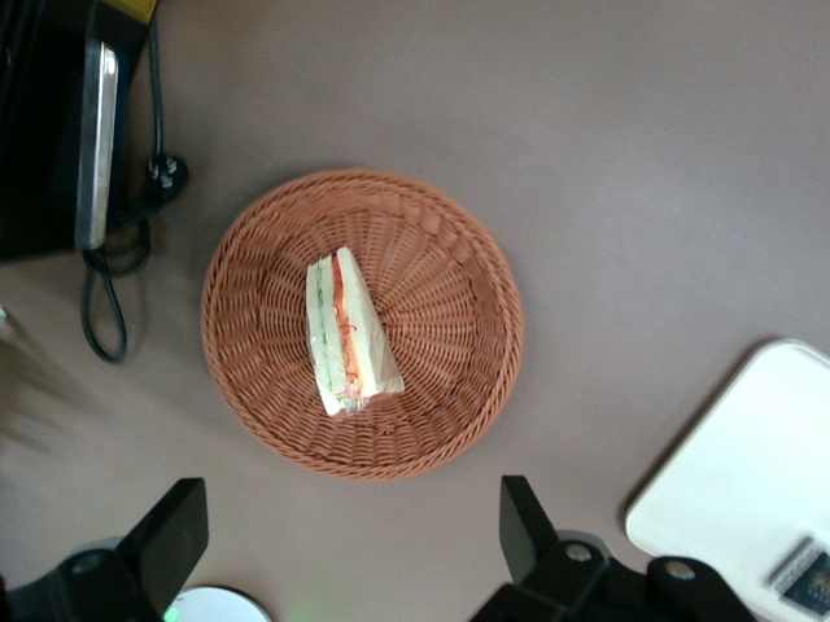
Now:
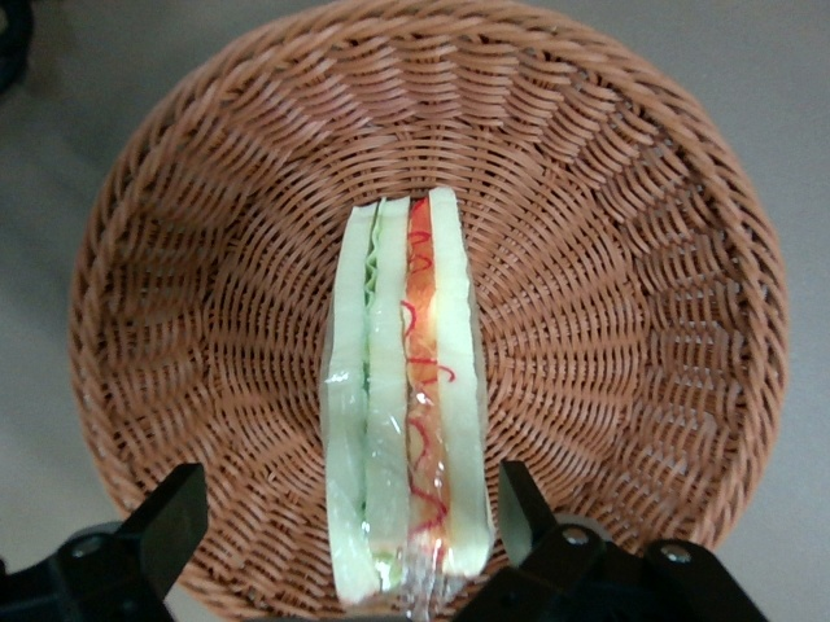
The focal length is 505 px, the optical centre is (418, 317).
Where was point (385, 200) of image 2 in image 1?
[321, 259]
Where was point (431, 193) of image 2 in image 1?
[337, 250]
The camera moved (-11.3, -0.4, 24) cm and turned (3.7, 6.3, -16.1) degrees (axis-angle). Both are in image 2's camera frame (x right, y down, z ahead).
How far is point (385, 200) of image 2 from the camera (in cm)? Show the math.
In image 1: (321, 259)
Lens distortion: small
With the camera's turn undone = (321, 259) rotated by (-3.7, -6.3, 16.1) degrees = (280, 258)
Shift in x = 280 − 385 = -105 px
Pixels from centre = 280 − 418 = -138 px
Depth = (focal length × move right − pixels from centre × move ahead) ÷ shift = (505 × (-11.3) − (-138) × 24) ÷ (-105) = (-5706.5 − (-3312)) ÷ (-105) = -2394.5 ÷ (-105) = 22.8 cm
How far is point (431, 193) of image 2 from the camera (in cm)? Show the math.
In image 1: (337, 250)
Lens distortion: small
With the camera's turn undone = (337, 250) rotated by (-3.7, -6.3, 16.1) degrees = (298, 254)
Shift in x = 298 − 431 = -133 px
Pixels from centre = 298 − 418 = -120 px
Depth = (focal length × move right − pixels from centre × move ahead) ÷ shift = (505 × (-11.3) − (-120) × 24) ÷ (-133) = (-5706.5 − (-2880)) ÷ (-133) = -2826.5 ÷ (-133) = 21.3 cm
